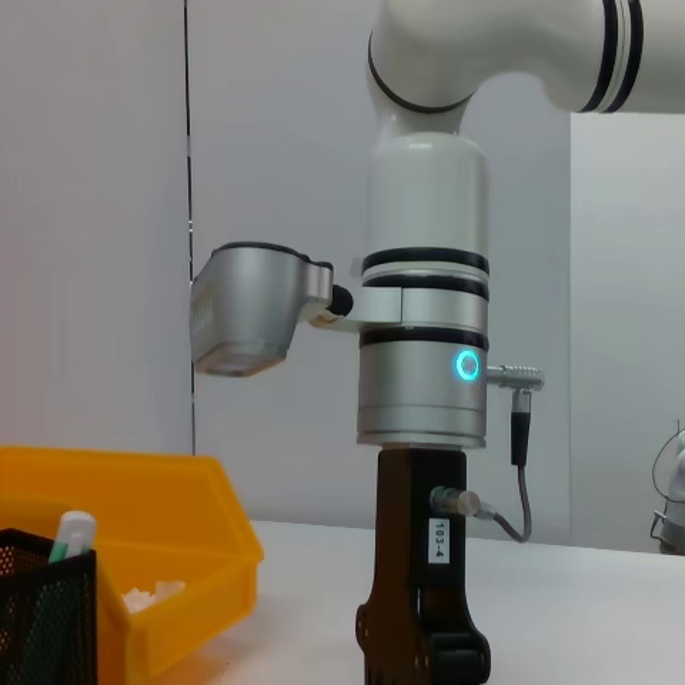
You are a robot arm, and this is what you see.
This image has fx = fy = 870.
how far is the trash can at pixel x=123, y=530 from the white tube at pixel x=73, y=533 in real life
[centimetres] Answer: 21.2 centimetres.
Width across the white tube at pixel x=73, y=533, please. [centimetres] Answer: 1.6 centimetres.
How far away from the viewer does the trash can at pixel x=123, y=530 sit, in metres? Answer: 0.591 metres.
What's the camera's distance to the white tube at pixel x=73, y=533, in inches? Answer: 15.2 inches.
